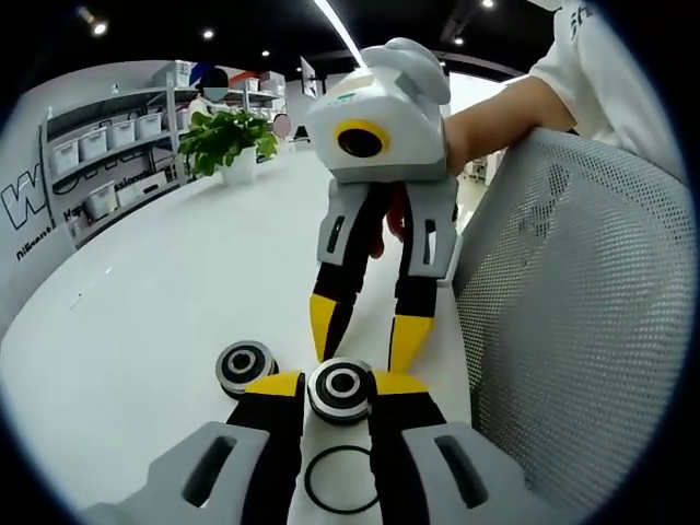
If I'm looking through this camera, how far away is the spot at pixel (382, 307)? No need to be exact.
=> about 0.20 m
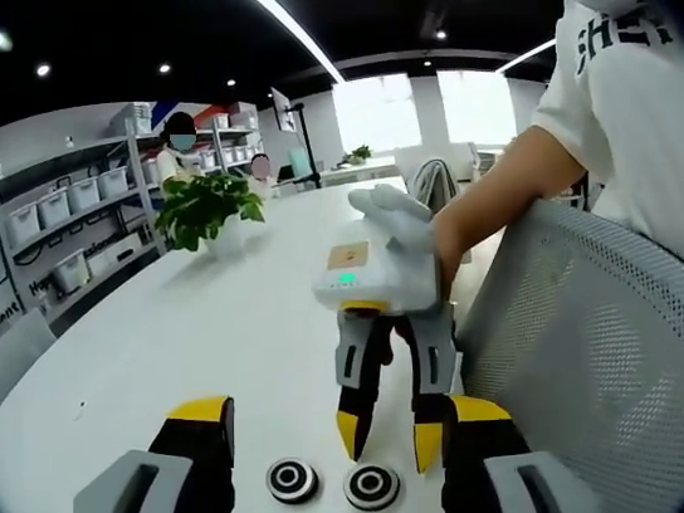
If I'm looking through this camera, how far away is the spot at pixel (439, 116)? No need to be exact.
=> about 4.73 m
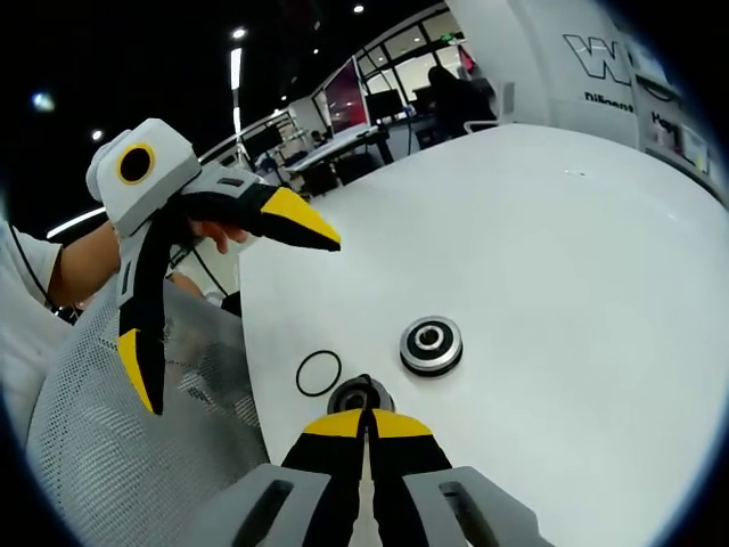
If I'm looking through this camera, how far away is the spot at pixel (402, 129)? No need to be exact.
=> about 1.68 m
